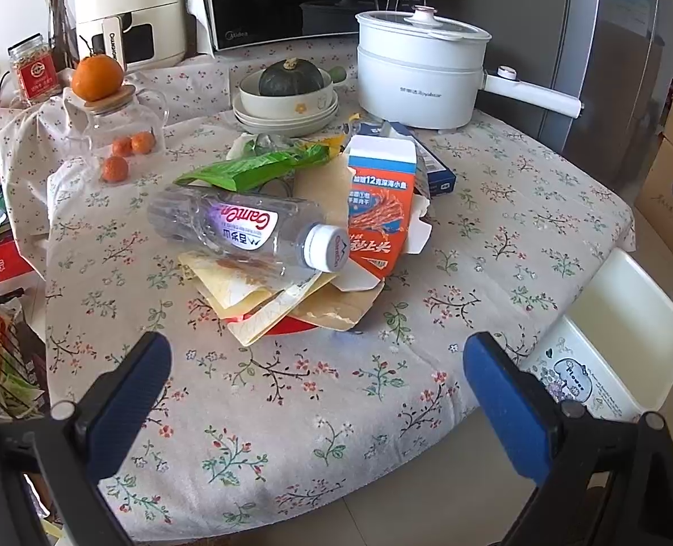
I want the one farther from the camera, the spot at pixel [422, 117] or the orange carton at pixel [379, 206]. The spot at pixel [422, 117]
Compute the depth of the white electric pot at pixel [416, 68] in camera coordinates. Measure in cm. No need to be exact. 44cm
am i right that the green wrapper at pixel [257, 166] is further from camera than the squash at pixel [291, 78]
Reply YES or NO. NO
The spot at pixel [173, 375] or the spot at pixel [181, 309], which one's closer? The spot at pixel [173, 375]
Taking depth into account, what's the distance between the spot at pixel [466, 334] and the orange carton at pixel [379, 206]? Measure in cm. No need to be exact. 14cm
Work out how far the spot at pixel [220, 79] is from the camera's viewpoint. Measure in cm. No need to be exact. 55cm
